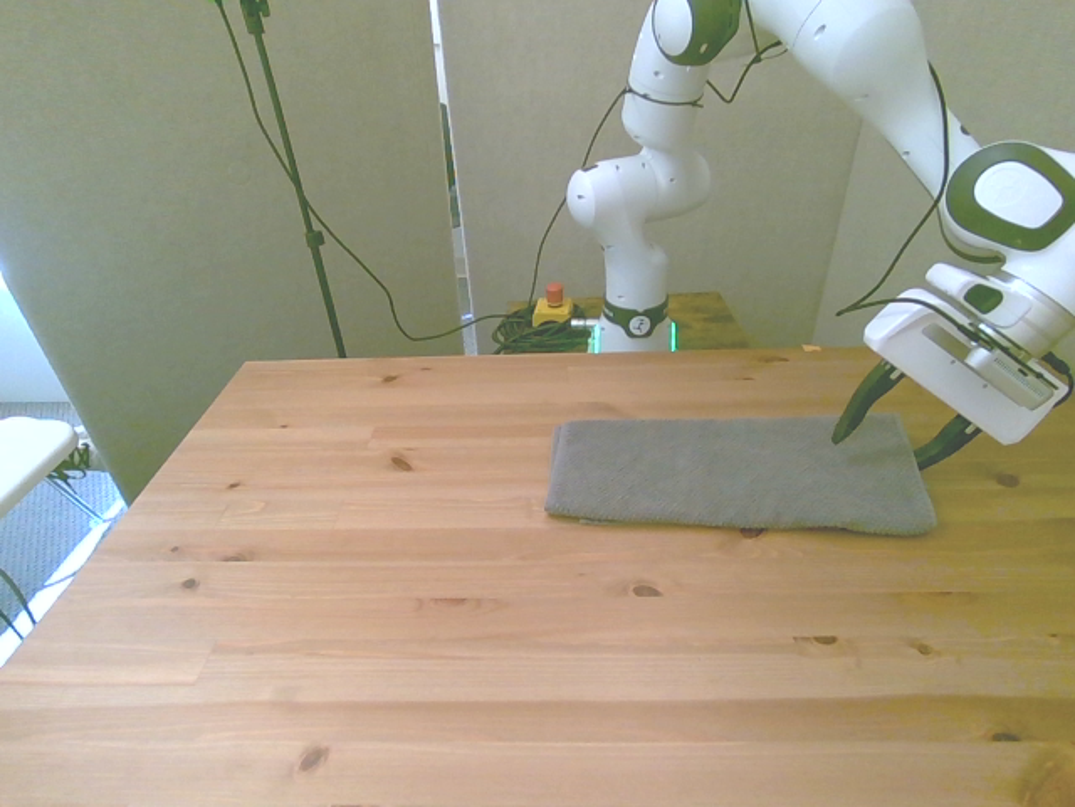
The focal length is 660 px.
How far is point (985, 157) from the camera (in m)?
0.61
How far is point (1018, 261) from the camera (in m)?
0.61
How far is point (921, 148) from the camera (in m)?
0.73
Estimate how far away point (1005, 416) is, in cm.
65.9
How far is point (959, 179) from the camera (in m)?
0.62
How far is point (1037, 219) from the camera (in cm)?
58.1
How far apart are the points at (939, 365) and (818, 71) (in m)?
0.34
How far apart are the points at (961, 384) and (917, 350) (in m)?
0.06
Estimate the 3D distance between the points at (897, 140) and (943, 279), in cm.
21.7
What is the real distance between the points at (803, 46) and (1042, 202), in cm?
28.6
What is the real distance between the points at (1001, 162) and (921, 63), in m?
0.16
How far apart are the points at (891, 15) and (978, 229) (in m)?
0.23
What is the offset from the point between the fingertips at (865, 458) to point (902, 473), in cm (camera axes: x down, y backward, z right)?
1.6, 0.3, 3.9
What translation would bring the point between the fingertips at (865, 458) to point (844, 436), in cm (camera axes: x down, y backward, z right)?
-2.5, 2.0, -3.3
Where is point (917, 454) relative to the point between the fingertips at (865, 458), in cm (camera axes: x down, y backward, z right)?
-0.4, 0.7, 5.3
